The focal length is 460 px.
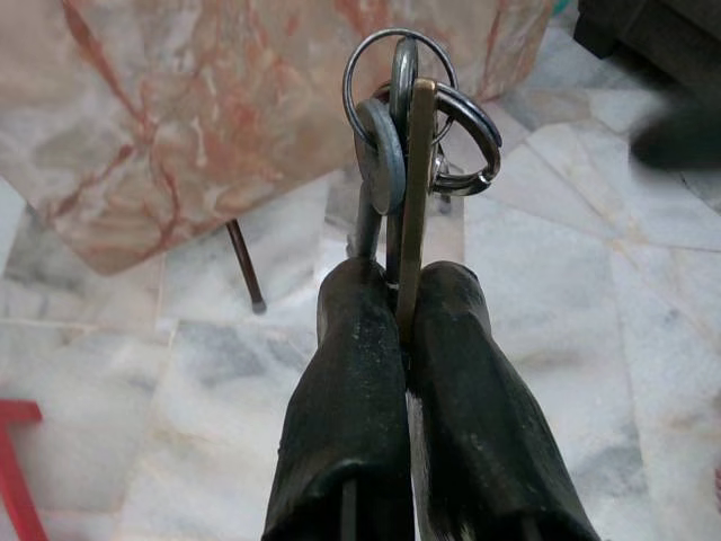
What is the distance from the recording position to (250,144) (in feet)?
2.020

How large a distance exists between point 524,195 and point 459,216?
0.172m

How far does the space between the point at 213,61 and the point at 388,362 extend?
1.728 ft

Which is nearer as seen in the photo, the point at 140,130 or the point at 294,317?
the point at 140,130

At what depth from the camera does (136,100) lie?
0.484 metres

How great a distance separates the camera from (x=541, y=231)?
0.996 meters

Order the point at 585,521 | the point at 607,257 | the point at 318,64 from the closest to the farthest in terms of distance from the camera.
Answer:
the point at 585,521 < the point at 318,64 < the point at 607,257

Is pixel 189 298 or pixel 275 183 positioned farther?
pixel 189 298

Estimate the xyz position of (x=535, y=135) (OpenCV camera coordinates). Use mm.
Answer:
(428, -333, 1146)

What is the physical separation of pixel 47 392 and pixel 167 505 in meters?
0.295

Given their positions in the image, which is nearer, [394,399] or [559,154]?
[394,399]

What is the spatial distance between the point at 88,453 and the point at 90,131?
54.2cm

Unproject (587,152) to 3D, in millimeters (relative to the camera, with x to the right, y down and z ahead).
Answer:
(549, -286, 1126)

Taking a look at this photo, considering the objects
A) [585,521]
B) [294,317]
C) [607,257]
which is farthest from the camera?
[607,257]

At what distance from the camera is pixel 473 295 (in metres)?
0.083

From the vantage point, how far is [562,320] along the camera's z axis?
35.13 inches

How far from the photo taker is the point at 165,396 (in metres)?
0.791

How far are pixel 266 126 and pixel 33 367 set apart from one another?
614 millimetres

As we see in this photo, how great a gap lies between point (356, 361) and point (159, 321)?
0.885 m

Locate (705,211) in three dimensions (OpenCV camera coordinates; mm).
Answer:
(786, -132, 1051)

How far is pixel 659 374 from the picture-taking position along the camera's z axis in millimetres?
850

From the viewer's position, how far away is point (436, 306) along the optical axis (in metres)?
0.077

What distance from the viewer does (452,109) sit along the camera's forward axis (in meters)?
0.078
